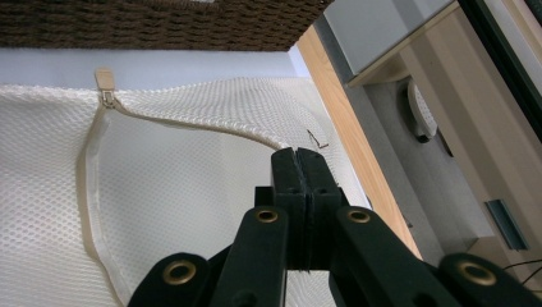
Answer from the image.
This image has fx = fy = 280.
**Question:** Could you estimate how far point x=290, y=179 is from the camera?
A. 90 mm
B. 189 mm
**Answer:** A

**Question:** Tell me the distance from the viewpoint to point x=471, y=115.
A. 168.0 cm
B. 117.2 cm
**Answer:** B

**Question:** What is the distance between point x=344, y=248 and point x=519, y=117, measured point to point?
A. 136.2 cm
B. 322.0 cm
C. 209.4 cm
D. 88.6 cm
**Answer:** A

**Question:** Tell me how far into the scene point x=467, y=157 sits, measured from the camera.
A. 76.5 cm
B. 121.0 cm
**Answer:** B

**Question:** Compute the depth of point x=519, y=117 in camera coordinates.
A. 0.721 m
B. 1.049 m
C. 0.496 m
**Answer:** B

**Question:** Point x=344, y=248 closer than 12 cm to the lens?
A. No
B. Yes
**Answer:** B

